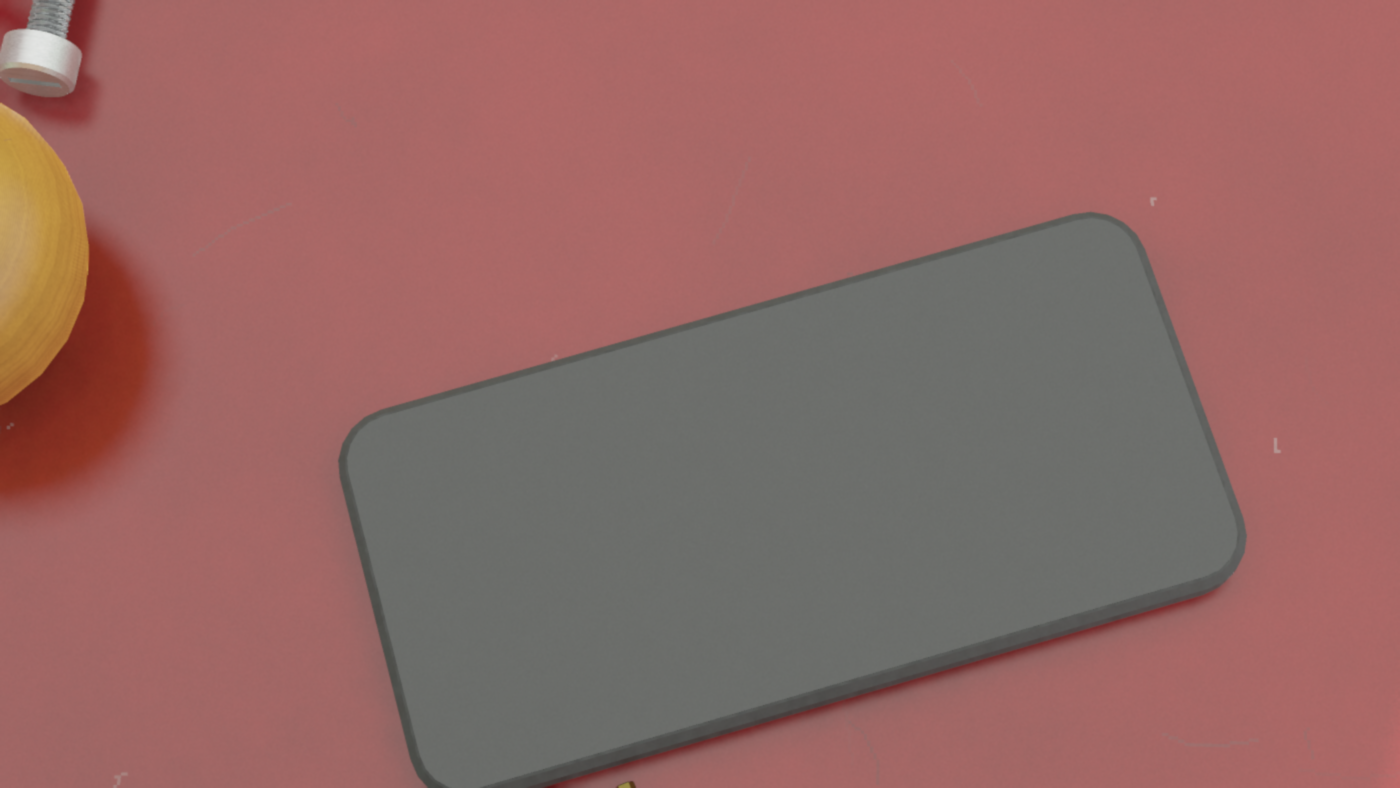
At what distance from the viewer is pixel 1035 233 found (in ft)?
1.542

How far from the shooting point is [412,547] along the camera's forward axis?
0.456 metres

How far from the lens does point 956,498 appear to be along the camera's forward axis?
455 millimetres

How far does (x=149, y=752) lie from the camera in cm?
45.4

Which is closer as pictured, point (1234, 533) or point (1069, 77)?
point (1234, 533)

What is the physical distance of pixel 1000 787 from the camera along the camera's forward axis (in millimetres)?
447

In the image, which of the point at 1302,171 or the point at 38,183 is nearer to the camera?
the point at 38,183

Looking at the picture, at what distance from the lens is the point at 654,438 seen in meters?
0.460

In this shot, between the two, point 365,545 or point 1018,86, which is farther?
point 1018,86

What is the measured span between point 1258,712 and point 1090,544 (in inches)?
1.69

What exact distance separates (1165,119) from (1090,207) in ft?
0.079

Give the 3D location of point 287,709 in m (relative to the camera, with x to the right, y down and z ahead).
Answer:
(-0.076, 0.058, 0.456)

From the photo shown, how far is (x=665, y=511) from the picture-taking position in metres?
0.456

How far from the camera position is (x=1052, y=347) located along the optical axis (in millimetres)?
463

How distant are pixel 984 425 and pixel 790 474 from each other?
37 millimetres

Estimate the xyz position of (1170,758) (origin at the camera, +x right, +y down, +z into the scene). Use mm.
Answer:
(85, 66, 448)

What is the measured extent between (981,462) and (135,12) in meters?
0.193
